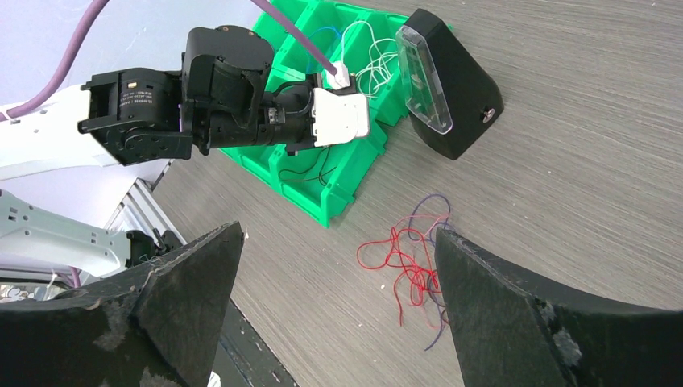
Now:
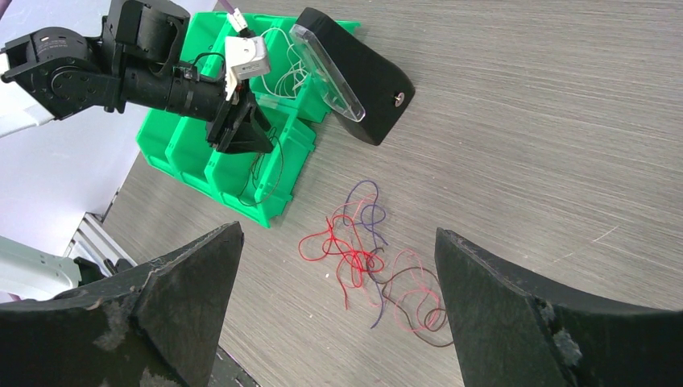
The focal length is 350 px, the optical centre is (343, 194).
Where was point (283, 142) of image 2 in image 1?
[357, 143]
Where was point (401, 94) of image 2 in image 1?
[492, 111]
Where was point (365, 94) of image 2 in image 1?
[457, 107]
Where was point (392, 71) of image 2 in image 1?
[489, 86]
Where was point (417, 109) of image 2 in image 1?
[504, 128]
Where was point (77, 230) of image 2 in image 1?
[127, 194]
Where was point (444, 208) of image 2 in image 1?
[522, 239]
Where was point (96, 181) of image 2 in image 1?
hidden
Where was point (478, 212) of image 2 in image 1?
[562, 250]
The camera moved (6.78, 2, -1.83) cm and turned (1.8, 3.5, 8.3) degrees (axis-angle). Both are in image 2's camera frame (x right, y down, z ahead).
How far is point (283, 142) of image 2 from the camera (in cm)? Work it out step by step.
Same point in image 1: (357, 143)
Lens distortion: small
Corrected for the turn = (357, 143) rotated by (-1.8, -3.5, -8.3) degrees = (329, 154)
Parallax in x = 329 - 283 = 46 px
Pixels from centre = 329 - 343 = -14 px
Depth = (focal length × move right - pixels from centre × move ahead) / parallax = (350 × 6.78 - (-14) × (-1.83)) / 46 = (2373 - 25.62) / 46 = 2347.38 / 46 = 51.0 cm
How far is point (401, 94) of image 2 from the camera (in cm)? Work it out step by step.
Same point in image 1: (492, 111)
Lens distortion: small
Corrected for the turn = (492, 111) rotated by (-1.8, -3.5, -8.3) degrees = (454, 106)
Parallax in x = 454 - 401 = 53 px
Pixels from centre = 454 - 343 = 111 px
Depth = (focal length × move right - pixels from centre × move ahead) / parallax = (350 × 6.78 - 111 × (-1.83)) / 53 = (2373 - (-203.13)) / 53 = 2576.13 / 53 = 48.6 cm
